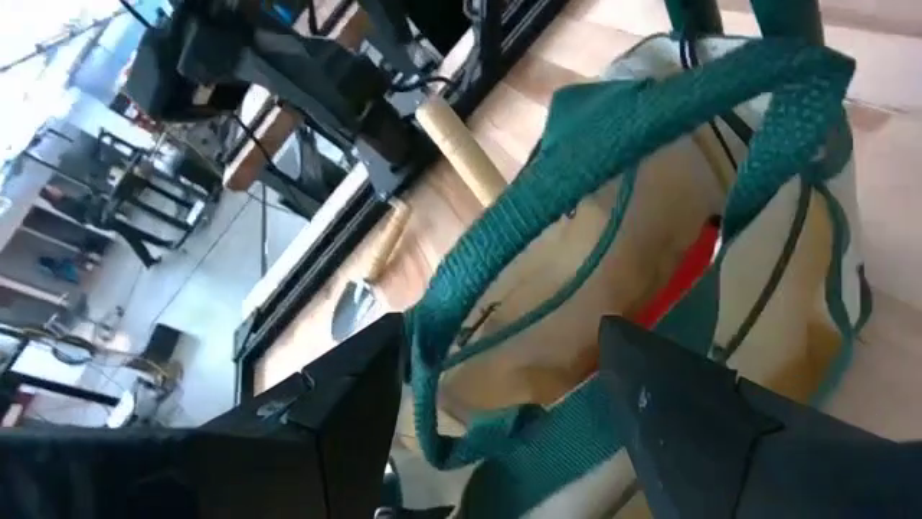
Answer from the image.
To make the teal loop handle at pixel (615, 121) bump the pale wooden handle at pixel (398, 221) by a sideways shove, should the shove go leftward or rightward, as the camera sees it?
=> Leftward.
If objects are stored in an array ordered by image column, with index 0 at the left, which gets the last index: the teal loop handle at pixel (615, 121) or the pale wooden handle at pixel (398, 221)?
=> The teal loop handle.
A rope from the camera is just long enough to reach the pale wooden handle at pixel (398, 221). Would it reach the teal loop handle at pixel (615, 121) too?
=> Yes.
